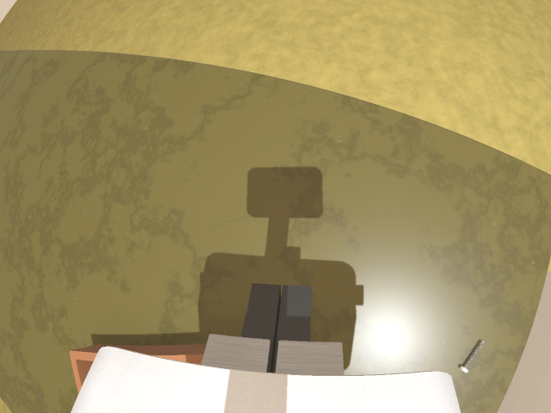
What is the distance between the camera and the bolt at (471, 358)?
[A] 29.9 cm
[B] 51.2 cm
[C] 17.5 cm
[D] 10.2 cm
C

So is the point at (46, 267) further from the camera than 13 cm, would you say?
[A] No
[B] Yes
B

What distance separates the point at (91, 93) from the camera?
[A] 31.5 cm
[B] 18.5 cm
A

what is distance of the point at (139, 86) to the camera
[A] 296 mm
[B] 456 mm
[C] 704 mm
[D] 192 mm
A

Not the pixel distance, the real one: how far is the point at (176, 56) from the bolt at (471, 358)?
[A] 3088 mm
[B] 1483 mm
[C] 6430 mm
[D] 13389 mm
B

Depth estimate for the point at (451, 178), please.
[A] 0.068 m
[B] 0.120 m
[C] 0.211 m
C

